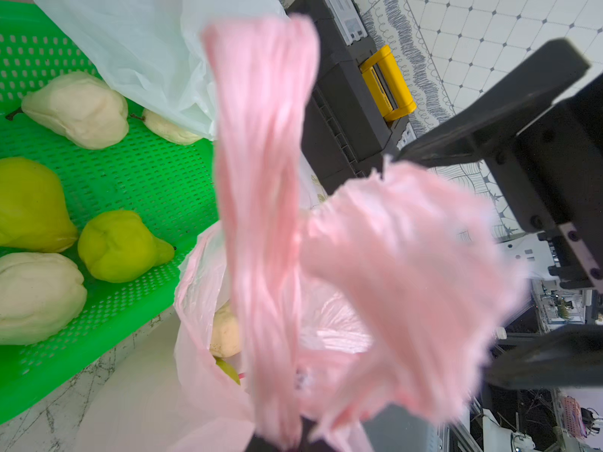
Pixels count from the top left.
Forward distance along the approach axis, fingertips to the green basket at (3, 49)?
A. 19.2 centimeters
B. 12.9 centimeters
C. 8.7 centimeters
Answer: A
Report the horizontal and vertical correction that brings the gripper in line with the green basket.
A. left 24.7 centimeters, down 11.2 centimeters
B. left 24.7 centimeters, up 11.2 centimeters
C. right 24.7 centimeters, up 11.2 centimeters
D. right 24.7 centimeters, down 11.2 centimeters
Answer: B
